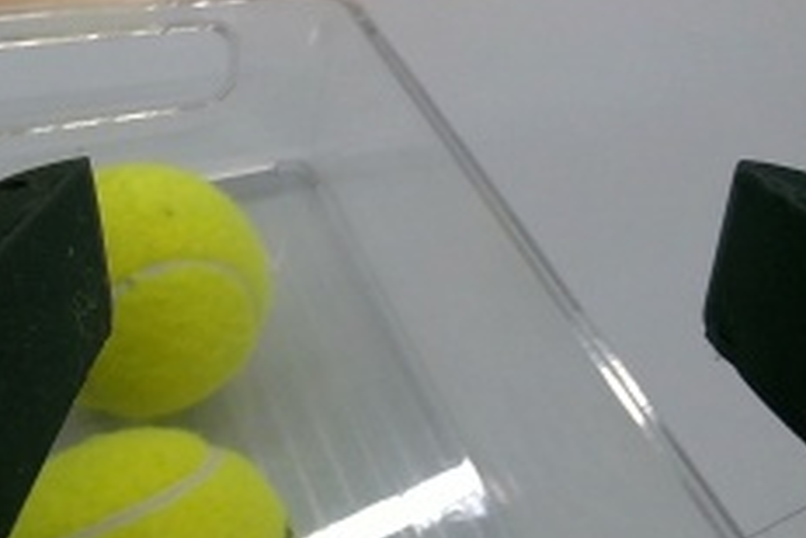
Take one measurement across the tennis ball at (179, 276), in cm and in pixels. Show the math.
True span: about 6.0 cm
Edge pixels: (169, 410), (187, 174)
Span in the image = sqrt((187 - 169)^2 + (410 - 174)^2) = 237 px
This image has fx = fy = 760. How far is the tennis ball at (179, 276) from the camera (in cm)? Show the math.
Distance from the camera = focal length * true span / span in the image = 760 * 6.0 / 237 = 19.2 cm
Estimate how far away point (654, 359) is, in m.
0.266
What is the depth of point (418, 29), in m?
0.369
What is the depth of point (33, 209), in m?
0.083
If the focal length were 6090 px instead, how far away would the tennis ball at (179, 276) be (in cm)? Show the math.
Distance from the camera = focal length * true span / span in the image = 6090 * 6.0 / 237 = 154.2 cm
